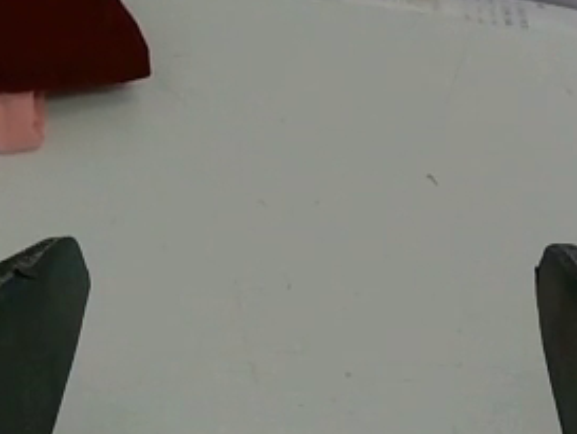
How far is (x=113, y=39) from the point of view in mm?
522

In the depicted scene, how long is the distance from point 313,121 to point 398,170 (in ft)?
0.224

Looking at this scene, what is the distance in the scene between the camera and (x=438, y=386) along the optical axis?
0.490 metres

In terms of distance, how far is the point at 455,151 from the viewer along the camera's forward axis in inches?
23.51

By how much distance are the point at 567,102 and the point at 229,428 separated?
0.389 m

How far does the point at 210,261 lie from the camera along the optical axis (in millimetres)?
500

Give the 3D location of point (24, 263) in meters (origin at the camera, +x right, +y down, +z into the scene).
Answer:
(-0.041, 0.007, 0.133)

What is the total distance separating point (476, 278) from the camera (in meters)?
0.539

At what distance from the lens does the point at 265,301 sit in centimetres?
49.4

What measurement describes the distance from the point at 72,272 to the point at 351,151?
17.01 inches

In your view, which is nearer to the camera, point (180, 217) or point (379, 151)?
point (180, 217)

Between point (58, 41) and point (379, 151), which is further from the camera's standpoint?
point (379, 151)

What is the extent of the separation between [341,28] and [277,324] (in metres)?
0.263

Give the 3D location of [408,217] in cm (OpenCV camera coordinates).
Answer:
(8.1, 0.0, 55.4)

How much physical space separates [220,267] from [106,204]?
7.9 centimetres

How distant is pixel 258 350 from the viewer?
47.6 centimetres

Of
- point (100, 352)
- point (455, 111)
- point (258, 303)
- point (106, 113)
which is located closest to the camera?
point (100, 352)

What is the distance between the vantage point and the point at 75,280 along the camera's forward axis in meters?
0.155

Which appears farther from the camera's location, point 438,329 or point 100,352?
point 438,329

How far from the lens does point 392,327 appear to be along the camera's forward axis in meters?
0.504

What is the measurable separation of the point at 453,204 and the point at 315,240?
4.27 inches

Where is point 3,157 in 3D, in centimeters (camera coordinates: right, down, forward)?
(-17.0, -3.6, 50.5)

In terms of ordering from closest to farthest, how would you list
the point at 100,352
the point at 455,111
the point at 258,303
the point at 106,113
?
the point at 100,352, the point at 258,303, the point at 106,113, the point at 455,111
